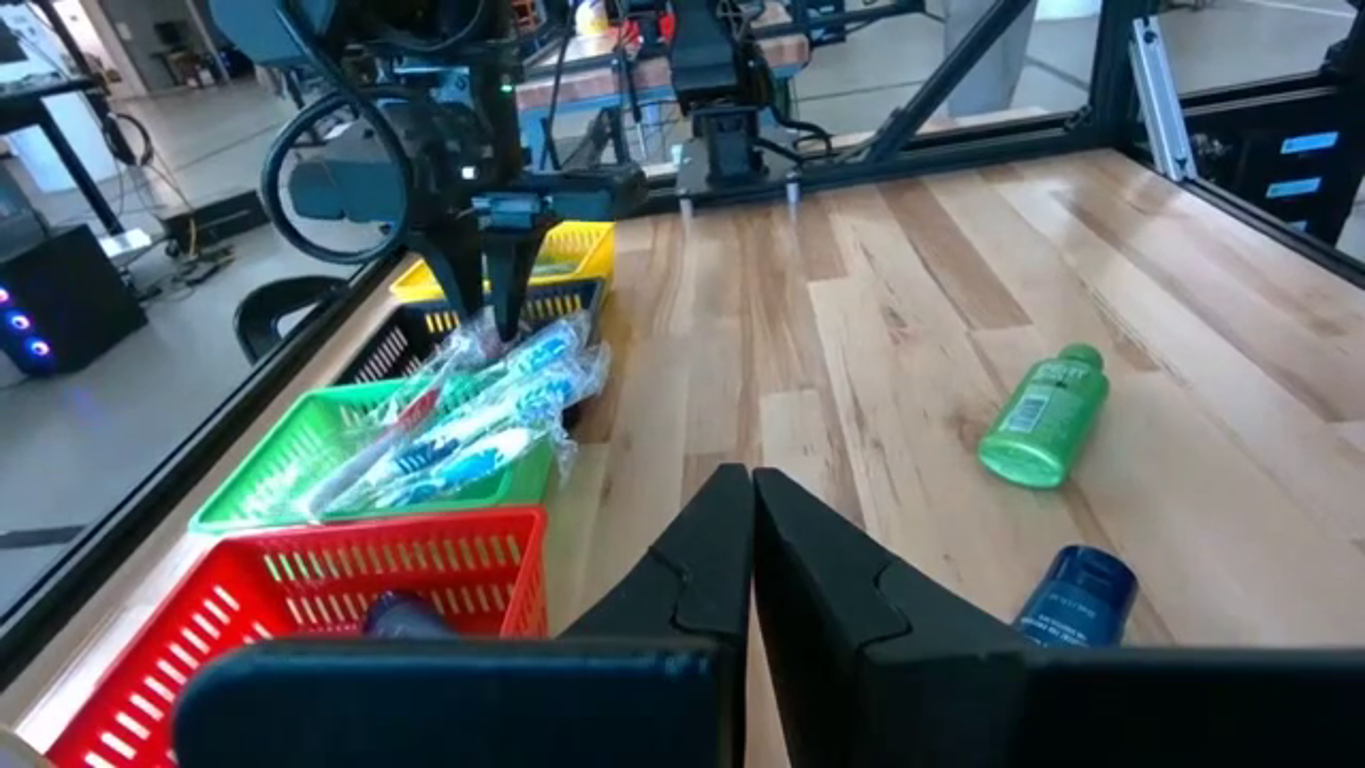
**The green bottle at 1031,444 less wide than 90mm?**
Yes.

